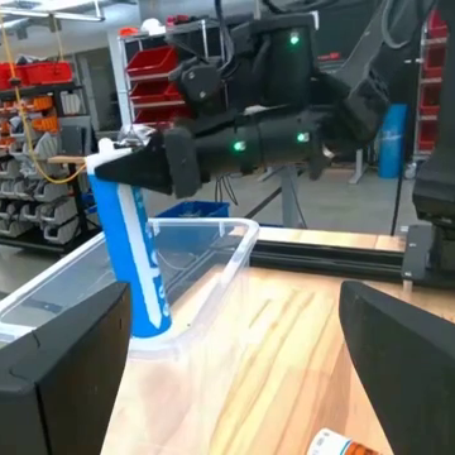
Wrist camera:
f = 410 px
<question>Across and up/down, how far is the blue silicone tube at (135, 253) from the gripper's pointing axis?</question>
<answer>Left 7.6 centimeters and down 10.4 centimeters.</answer>
